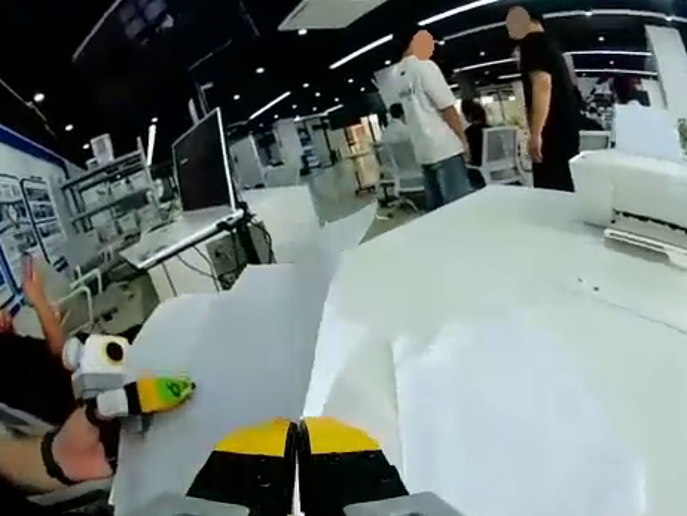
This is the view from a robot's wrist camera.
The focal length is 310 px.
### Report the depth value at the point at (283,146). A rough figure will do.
roughly 195 in

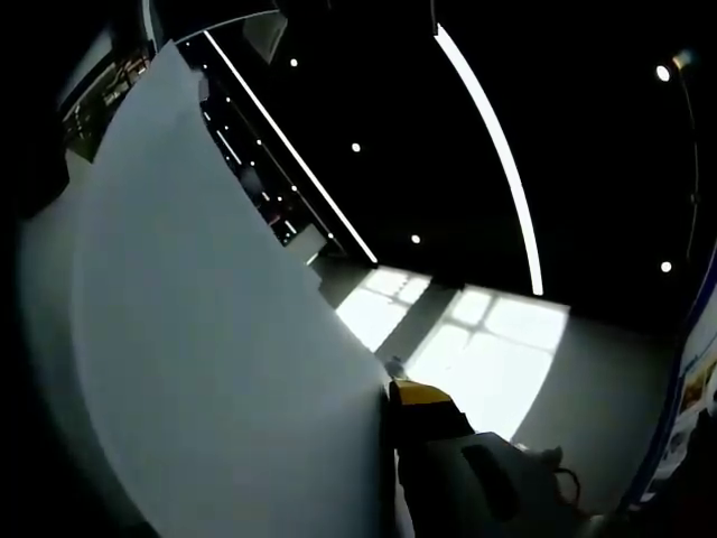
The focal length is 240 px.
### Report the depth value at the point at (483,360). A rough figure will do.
roughly 92 in

